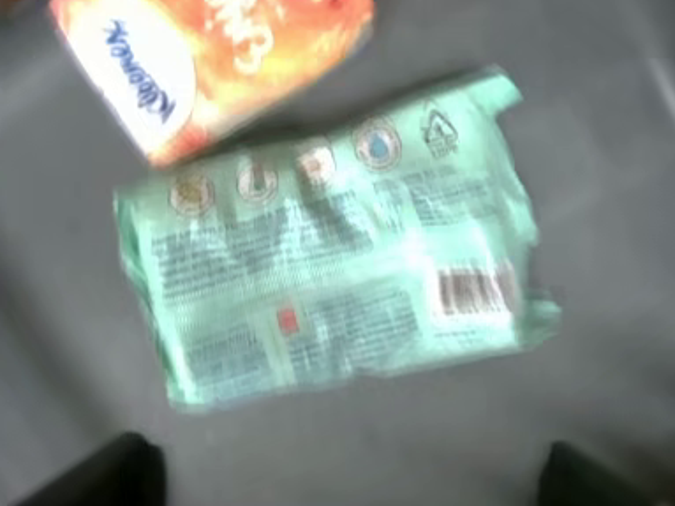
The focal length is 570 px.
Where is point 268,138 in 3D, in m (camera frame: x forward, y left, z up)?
(0.182, 0.022, 0.036)

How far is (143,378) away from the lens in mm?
201

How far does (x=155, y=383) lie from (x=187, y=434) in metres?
0.02

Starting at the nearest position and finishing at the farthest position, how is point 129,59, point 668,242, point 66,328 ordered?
1. point 129,59
2. point 668,242
3. point 66,328

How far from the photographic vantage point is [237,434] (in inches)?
7.95

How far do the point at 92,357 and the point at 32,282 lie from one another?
33 millimetres

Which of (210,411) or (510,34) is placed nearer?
(510,34)

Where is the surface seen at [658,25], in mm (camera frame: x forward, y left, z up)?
(167, -95, 67)

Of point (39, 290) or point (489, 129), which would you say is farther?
point (39, 290)

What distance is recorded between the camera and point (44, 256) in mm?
196

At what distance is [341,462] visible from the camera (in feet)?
0.66

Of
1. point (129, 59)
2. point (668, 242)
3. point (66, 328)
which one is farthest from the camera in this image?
point (66, 328)

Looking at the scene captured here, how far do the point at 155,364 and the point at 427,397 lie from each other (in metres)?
0.10

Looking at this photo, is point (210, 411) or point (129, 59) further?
point (210, 411)

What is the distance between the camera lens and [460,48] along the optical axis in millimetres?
175

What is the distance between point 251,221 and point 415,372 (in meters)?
0.08

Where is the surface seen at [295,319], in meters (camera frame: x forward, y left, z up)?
(0.171, 0.013, -0.020)

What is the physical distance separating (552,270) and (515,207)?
0.03 m

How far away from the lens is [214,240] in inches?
6.27

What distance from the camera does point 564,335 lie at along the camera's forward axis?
0.611 ft

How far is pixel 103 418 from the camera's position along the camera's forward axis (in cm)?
20.5

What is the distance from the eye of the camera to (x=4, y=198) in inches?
7.63

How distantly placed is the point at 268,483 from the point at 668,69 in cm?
18.8
